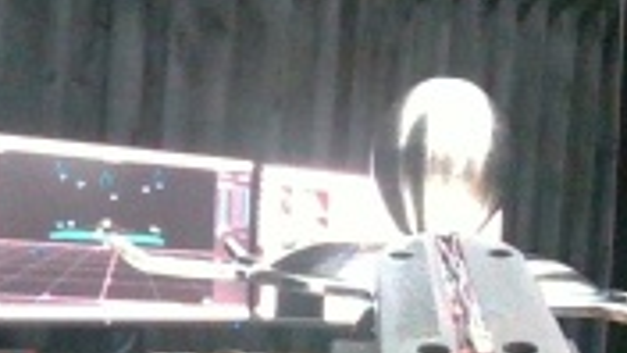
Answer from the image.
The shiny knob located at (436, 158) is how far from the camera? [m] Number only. 0.16
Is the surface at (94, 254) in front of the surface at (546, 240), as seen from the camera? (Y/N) Y
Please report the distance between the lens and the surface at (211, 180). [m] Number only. 1.68
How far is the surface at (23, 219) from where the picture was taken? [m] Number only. 1.53
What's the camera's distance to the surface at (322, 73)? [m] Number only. 2.27
